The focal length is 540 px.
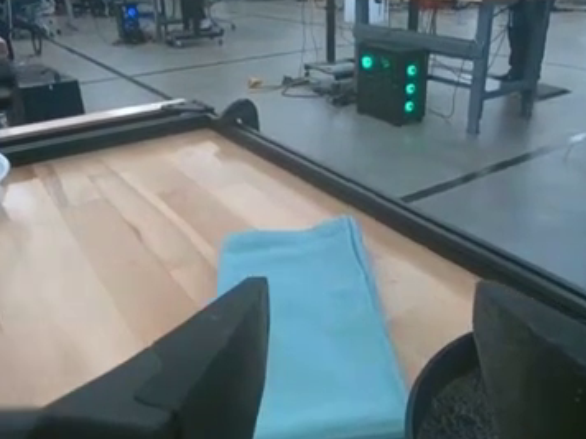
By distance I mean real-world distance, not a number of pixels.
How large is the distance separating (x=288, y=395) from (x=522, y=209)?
93.99 inches

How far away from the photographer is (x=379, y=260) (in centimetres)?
45.1

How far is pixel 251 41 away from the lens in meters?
4.797

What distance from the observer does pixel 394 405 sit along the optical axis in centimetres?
28.0

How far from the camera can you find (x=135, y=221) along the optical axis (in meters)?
0.538

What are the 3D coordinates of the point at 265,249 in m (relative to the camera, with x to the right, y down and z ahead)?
(-0.022, 0.025, 0.449)

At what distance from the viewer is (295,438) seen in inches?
10.63

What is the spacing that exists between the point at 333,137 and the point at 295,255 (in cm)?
296.4

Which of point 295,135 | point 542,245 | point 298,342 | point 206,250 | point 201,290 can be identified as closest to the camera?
point 298,342

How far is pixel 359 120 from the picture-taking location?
11.842ft

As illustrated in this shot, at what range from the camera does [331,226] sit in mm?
455

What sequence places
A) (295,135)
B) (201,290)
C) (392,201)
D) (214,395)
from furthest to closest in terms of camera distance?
(295,135) → (392,201) → (201,290) → (214,395)

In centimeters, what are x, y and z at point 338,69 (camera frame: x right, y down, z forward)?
(35.1, -113.4, 405.3)

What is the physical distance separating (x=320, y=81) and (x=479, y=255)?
12.408 ft

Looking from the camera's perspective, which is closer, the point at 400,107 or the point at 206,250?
the point at 206,250

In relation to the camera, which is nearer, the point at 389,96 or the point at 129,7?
the point at 389,96

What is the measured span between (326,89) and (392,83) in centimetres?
69.6

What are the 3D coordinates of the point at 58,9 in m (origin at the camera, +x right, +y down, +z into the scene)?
(-1.859, -1.677, 4.356)

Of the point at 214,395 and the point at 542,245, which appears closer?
the point at 214,395

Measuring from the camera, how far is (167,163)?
682 mm

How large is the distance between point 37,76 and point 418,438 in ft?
8.775

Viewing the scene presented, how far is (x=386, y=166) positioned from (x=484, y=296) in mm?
2847

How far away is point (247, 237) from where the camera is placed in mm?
463
